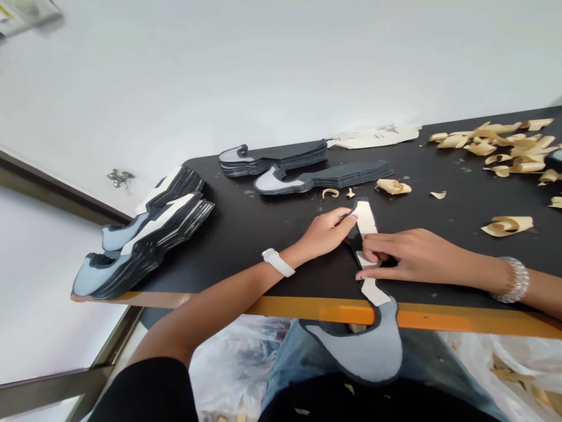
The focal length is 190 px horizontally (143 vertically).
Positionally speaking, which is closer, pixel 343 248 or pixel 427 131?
pixel 343 248

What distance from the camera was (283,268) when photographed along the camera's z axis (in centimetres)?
25.2

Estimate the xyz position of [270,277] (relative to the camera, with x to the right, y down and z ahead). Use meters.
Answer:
(-0.015, 0.120, 0.254)

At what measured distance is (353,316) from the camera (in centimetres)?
23.3

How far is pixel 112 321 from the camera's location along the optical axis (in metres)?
1.27

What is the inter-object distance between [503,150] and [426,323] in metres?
0.51

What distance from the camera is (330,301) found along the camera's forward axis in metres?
0.25

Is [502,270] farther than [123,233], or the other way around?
[123,233]

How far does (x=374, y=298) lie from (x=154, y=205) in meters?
0.46

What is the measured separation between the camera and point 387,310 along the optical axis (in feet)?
0.75

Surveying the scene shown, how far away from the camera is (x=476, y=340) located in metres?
0.60

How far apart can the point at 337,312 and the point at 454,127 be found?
0.65 m

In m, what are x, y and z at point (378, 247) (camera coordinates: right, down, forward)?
(0.127, 0.063, 0.247)

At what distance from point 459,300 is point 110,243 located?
56.6 cm

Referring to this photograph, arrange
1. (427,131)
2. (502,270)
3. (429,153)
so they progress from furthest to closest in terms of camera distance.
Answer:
1. (427,131)
2. (429,153)
3. (502,270)

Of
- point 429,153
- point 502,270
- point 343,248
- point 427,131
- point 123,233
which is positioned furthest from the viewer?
point 427,131

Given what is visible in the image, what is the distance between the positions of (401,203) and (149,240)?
484 mm

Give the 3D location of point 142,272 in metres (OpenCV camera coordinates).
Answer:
(-0.259, 0.153, 0.346)

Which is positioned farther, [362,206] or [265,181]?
[265,181]

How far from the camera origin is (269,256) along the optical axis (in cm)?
25.3

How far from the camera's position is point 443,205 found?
330mm

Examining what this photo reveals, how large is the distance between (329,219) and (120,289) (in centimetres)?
39.7

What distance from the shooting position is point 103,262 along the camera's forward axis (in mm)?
357
